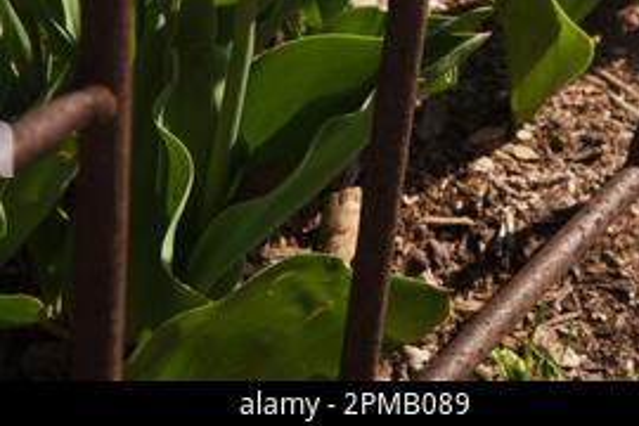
What's the camera's distance to the broad green leaf seen at column 157, row 195 (inches)? No need to be exact. Leave out the unit.
39
Need depth of the spot at pixel column 20, row 207 from the camera. Use inches. No need to be exact. Leave out the unit.
38
Next, the distance between the tulip stem seen at column 237, row 53 and the spot at pixel column 20, row 207. Use inches. No need to be exact. Leave out the unit.
4
I'd like the distance from the camera to the green leaf seen at column 280, row 327. Use inches. No need to be exact. Leave out the unit.
38
Tell me how far it is between the green leaf seen at column 280, row 327 and the broad green leaf seen at column 157, row 195. Use inches. No need to be exact. Leave out the unit.
3
Find the distance between the tulip stem seen at column 237, row 53 and the camera. Use inches. No need to be exact. Leave out the unit.
39
Judge whether the spot at pixel column 223, row 1 lies more than 60 inches away from the camera. (yes/no)
No.
